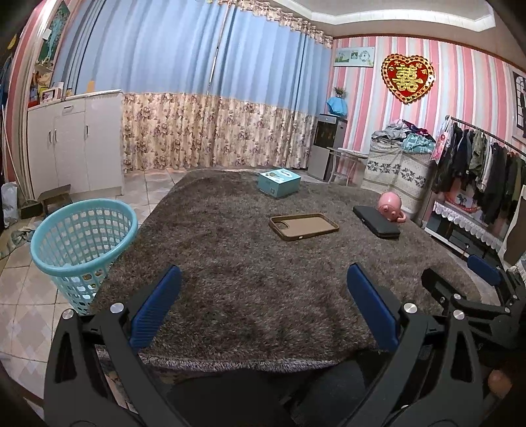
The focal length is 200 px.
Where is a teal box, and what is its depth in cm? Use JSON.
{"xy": [278, 182], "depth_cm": 52.9}
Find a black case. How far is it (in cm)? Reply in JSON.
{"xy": [376, 222], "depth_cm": 48.1}
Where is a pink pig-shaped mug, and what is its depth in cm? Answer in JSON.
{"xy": [391, 207], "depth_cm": 51.1}
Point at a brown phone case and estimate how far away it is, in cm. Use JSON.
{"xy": [304, 226], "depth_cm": 43.1}
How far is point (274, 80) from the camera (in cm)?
244.4
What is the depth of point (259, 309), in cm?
22.4
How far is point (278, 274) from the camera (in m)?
0.285
